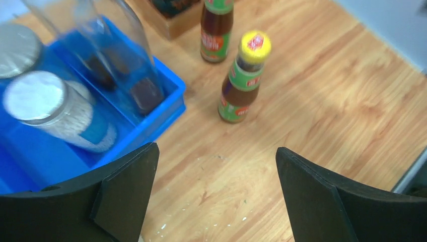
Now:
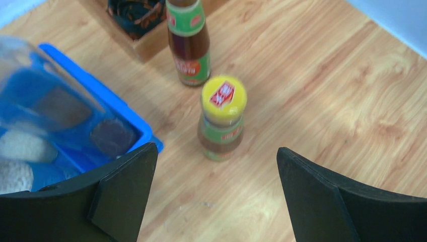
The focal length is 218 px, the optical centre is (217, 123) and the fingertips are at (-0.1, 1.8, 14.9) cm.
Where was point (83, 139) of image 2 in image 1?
[121, 94]
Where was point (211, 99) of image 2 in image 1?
[248, 44]
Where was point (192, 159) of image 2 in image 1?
[209, 121]
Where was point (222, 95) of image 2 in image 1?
[255, 42]
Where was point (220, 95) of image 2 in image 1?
[254, 42]
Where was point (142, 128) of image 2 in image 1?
[177, 82]
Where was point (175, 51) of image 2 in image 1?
[205, 27]
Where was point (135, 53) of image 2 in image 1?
[166, 31]
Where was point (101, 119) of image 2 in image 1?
[138, 79]
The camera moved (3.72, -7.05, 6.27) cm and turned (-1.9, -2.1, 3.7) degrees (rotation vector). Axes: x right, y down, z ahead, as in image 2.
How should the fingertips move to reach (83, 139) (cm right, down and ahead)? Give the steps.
Match in image 1: (121, 94)
Lens distortion: small
Corrected for the turn = (121, 94) rotated by (1.9, 2.1, -3.7) degrees = (128, 93)
Disparity in y = 93 - 139 = -46 px
Pixels from centre = 93 - 123 = -30 px
Depth = (focal length * move down - pixels from centre * move ahead) / disparity = (218 * (-7.05) - (-30) * 6.27) / (-46) = (-1536.9 - (-188.1)) / (-46) = -1348.8 / (-46) = 29.3 cm
Right of the camera: about -18.2 cm
Down from the camera: about 2.3 cm
From the fingertips = (right, down, depth) - fingertips = (-18.2, 2.3, 29.3) - (-0.1, 1.8, 14.9) = (-18.1, 0.5, 14.4) cm
Is that point where the fingertips would close? no
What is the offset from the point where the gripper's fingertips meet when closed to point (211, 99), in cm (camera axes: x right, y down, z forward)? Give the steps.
Match in image 1: (248, 44)
Lens distortion: small
Corrected for the turn = (248, 44) rotated by (1.9, 2.1, -3.7) degrees = (251, 33)
Disparity in y = 33 - 99 = -66 px
Pixels from centre = 33 - 123 = -90 px
Depth = (focal length * move down - pixels from centre * move ahead) / disparity = (218 * (-7.05) - (-90) * 6.27) / (-66) = (-1536.9 - (-564.3)) / (-66) = -972.6 / (-66) = 14.7 cm
Right of the camera = (x - centre x) * depth / focal length = (211 - 217) * 14.7 / 218 = -0.4 cm
Down from the camera = (y - centre y) * depth / focal length = (99 - 123) * 14.7 / 218 = -1.6 cm
From the fingertips = (right, down, depth) - fingertips = (-0.4, -1.6, 14.7) - (-0.1, 1.8, 14.9) = (-0.3, -3.4, -0.2) cm
Is that point where the fingertips would close? no
